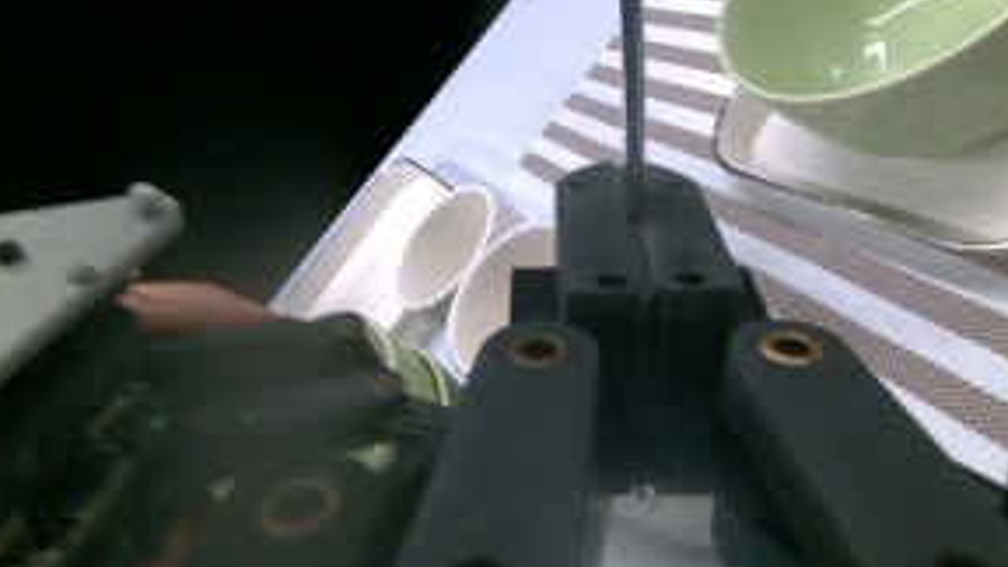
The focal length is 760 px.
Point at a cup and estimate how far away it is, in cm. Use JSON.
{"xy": [470, 215], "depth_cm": 34.1}
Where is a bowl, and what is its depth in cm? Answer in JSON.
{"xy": [908, 12], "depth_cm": 29.0}
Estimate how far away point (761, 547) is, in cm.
7.0
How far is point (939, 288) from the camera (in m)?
0.24
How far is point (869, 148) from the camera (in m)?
0.24
